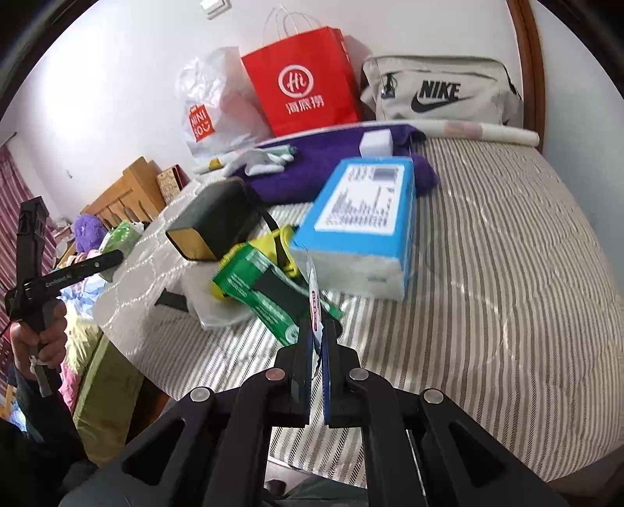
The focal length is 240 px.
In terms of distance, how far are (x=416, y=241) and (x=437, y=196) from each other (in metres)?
0.092

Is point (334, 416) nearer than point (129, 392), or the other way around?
point (334, 416)

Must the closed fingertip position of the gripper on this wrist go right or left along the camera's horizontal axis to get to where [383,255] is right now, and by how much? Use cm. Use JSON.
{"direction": "right", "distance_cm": 4.4}

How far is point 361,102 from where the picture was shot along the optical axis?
19.00 inches

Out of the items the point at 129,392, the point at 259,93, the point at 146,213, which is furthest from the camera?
the point at 146,213

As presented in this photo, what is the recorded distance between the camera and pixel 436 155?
0.347 m

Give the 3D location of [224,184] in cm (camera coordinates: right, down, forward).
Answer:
(-13.9, -12.1, 32.8)

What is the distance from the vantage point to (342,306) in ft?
0.687

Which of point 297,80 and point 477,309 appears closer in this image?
point 477,309

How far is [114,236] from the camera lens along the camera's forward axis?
0.720ft

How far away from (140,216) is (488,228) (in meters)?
1.496

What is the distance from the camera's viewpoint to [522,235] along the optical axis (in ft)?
0.641

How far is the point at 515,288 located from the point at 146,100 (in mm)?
1190

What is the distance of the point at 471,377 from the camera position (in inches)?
5.31

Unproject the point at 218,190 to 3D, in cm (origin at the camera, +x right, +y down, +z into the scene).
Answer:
(-14.4, -10.9, 31.9)

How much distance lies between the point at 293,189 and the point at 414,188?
0.542ft

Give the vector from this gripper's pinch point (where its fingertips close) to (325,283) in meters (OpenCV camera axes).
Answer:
(0.006, -0.020, 0.080)

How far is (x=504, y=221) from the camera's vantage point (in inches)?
8.49

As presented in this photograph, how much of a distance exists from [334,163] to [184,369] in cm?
38.1

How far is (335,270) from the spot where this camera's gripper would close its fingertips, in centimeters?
6.8

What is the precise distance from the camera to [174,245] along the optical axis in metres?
0.310

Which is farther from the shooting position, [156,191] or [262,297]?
[156,191]

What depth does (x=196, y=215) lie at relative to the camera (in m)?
0.282

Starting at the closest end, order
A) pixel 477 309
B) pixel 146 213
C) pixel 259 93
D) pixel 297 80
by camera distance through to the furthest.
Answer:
pixel 477 309 → pixel 297 80 → pixel 259 93 → pixel 146 213

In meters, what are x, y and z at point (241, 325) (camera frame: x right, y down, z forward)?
(-0.075, 0.060, 0.226)

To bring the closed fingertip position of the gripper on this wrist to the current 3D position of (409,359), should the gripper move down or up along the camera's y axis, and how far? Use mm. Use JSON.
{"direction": "down", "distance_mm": 34}

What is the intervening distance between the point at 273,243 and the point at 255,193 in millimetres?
127
